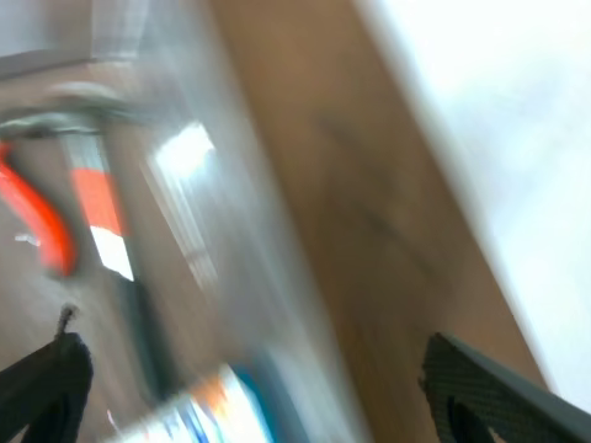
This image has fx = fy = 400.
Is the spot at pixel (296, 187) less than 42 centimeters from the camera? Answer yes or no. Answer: Yes.
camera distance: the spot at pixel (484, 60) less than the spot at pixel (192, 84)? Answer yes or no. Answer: No.
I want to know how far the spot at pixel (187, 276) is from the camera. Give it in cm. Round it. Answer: The spot at pixel (187, 276) sits about 24 centimeters away.
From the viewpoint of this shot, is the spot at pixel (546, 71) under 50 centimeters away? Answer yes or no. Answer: Yes.
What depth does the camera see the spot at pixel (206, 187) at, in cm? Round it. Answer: It's 25 centimeters away.
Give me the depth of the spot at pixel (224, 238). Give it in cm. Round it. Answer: Around 26 centimeters.
